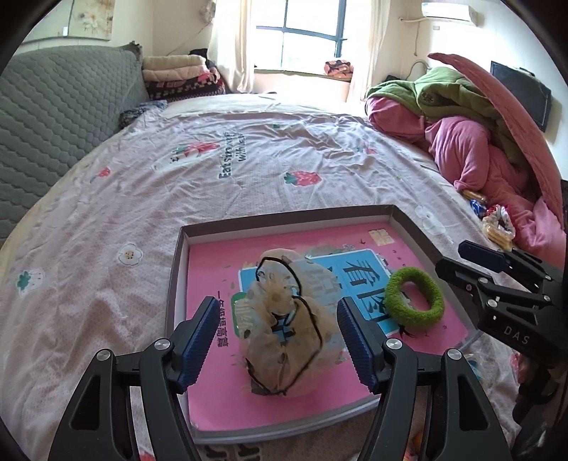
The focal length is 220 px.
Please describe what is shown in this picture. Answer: A black gripper is positioned in front of a pink-bottomed tray on a bed, with a crumpled translucent item, a blue flat item and a fuzzy ring inside it, and a window and piled bedding in the background.
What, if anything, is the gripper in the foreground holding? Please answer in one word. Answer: Nothing
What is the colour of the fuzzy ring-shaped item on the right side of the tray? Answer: Olive green
Answer this for the image: the spot at pixel x=289, y=325 closer to the camera than the tray at pixel x=284, y=216? Format: JSON Answer: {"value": true}
